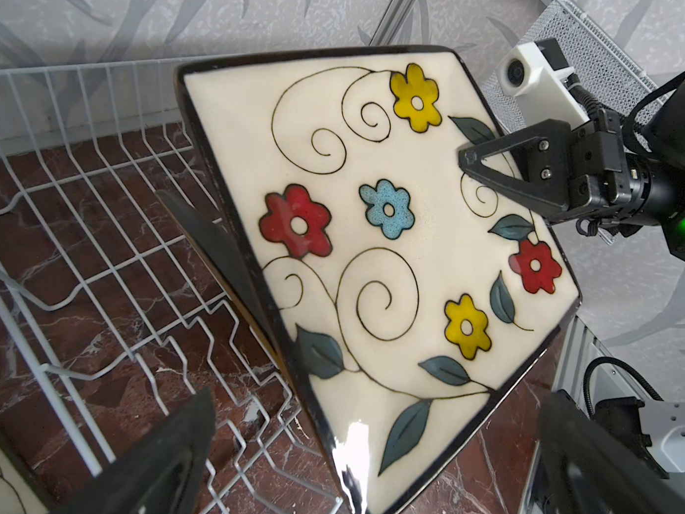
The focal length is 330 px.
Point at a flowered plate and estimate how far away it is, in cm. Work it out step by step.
Location: (414, 284)
Endpoints: (301, 52), (477, 428)
Apparent size = √((477 - 301)² + (428 - 52)²) = 415 px
Real size ≈ 21.4 cm
Distance = focal length · real size / apparent size = 330 · 21.4 / 415 = 17.0 cm
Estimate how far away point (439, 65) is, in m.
0.253
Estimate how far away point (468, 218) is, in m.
0.221
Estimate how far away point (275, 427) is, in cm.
36.0
